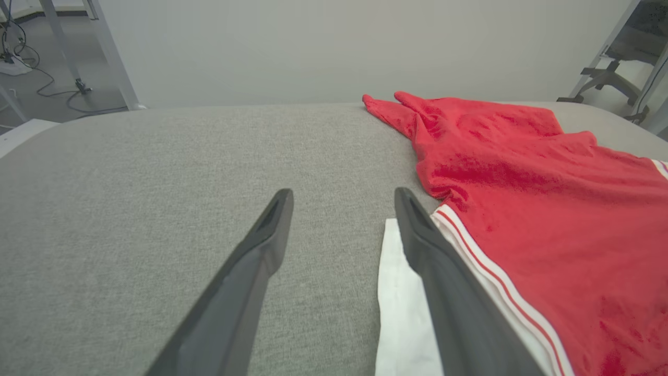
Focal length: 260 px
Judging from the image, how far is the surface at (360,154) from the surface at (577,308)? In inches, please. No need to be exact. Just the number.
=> 9
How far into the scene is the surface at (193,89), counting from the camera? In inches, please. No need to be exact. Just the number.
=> 21
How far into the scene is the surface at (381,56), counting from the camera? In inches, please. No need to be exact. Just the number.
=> 21
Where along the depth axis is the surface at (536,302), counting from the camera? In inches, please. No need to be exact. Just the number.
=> 7
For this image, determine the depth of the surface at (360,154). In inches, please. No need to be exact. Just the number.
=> 11
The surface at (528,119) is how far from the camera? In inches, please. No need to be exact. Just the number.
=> 14
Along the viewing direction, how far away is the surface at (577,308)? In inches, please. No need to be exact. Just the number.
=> 7
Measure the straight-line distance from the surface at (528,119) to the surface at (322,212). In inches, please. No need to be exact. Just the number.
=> 13
